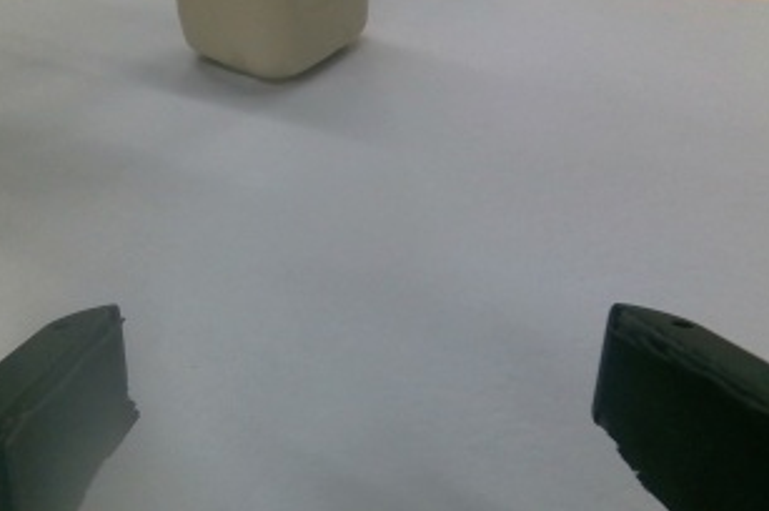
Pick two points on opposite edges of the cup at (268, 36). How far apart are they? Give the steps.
True span ≈ 9.1 cm
Edge pixels: (184, 36), (359, 36)
Span in the image = 359 − 184 = 175 px
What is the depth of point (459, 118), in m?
0.24
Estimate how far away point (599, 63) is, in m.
0.27
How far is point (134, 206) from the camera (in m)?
0.21
